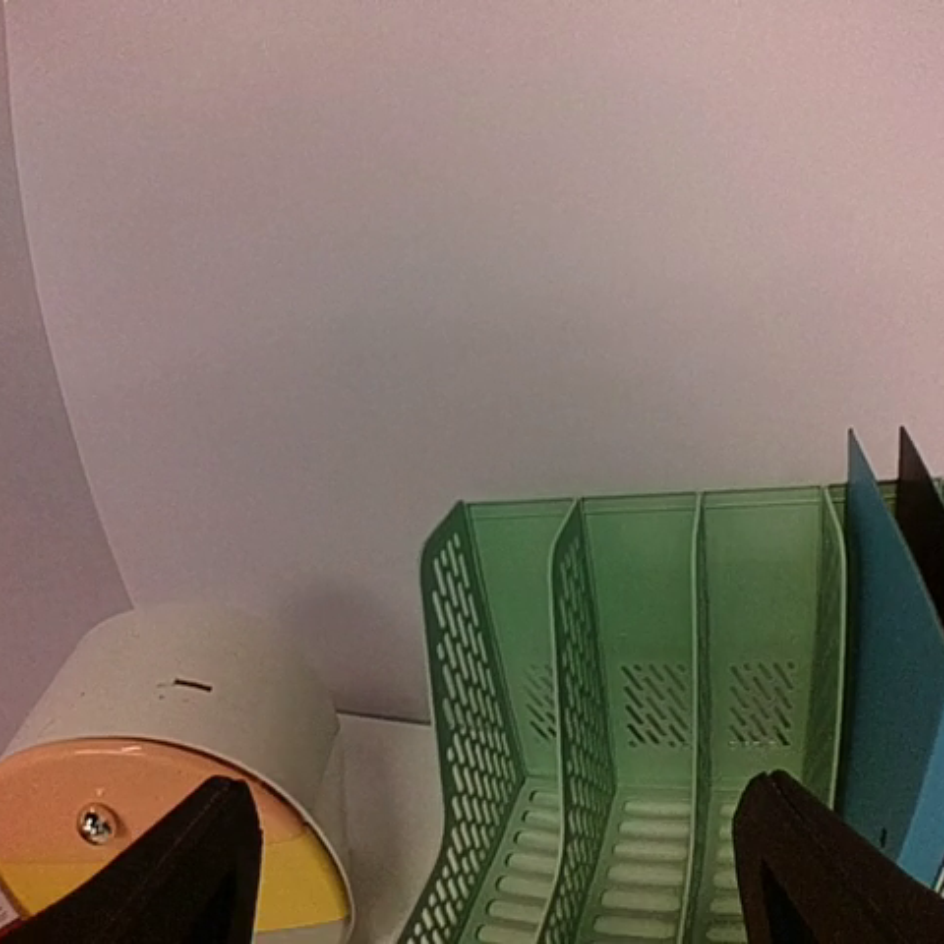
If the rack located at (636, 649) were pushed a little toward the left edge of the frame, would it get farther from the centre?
No.
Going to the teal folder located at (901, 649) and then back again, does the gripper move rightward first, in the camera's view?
Yes.
